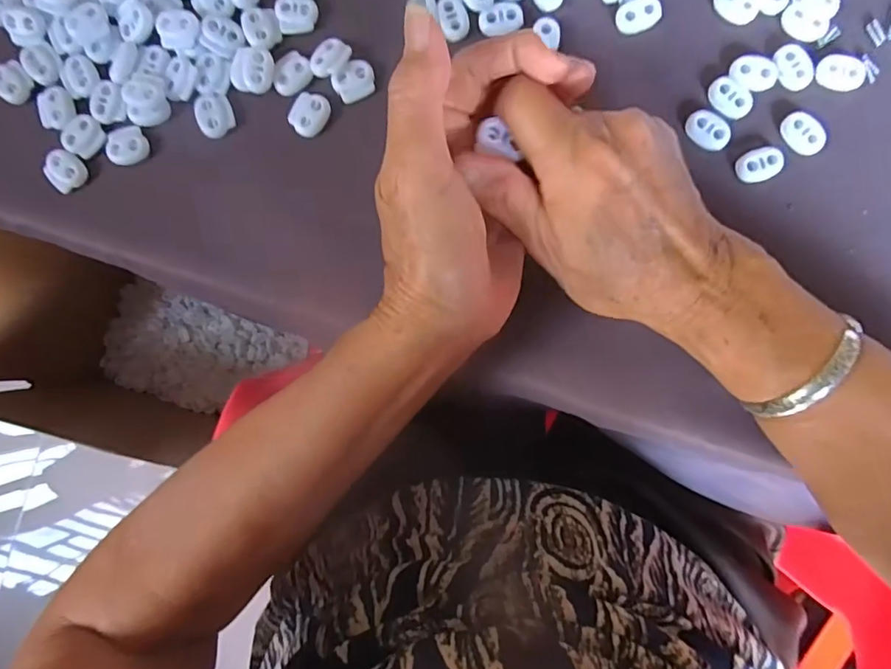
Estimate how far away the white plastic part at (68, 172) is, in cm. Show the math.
Edges: (48, 153), (82, 187)
True span: about 2.6 cm
Span in the image = sqrt((82 - 48)^2 + (187 - 153)^2) = 48 px
Focal length: about 520 px
Depth = focal length * true span / span in the image = 520 * 2.6 / 48 = 28.2 cm
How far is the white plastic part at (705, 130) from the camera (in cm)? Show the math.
Edges: (688, 117), (727, 144)
True span: about 2.4 cm
Span in the image = sqrt((727 - 688)^2 + (144 - 117)^2) = 47 px
Depth = focal length * true span / span in the image = 520 * 2.4 / 47 = 26.6 cm
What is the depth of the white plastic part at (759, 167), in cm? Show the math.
Edges: (734, 165), (784, 165)
True span: about 2.5 cm
Span in the image = 784 - 734 = 50 px
Depth = focal length * true span / span in the image = 520 * 2.5 / 50 = 26.0 cm
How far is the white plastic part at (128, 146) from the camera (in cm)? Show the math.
Edges: (104, 148), (150, 148)
True span: about 2.5 cm
Span in the image = 150 - 104 = 46 px
Depth = focal length * true span / span in the image = 520 * 2.5 / 46 = 28.3 cm
